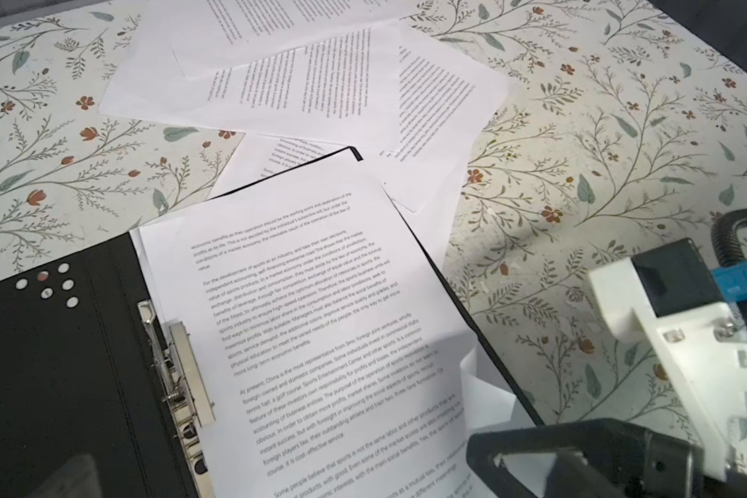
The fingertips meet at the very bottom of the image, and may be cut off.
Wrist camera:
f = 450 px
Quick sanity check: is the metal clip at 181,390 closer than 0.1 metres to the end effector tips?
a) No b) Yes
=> a)
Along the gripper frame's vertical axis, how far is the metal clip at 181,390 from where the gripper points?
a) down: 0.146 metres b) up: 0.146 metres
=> a)
